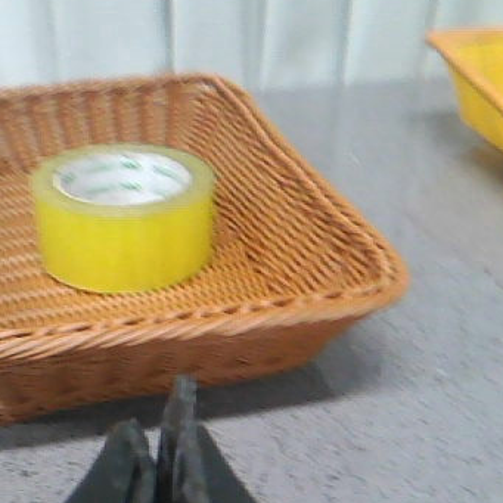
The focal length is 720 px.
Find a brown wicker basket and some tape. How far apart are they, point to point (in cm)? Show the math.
Brown wicker basket: at (137, 337), depth ≈ 30.0 cm
Tape: at (123, 217), depth ≈ 39.3 cm
Offset across the image ≈ 6.3 cm
Depth offset = 39.3 - 30.0 = 9.3 cm
Distance = √(offset across the image² + depth offset²) = √(6.3² + 9.3²) = 11.2 cm
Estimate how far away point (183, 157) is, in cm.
46.2
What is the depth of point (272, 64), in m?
0.769
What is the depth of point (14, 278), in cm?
44.6
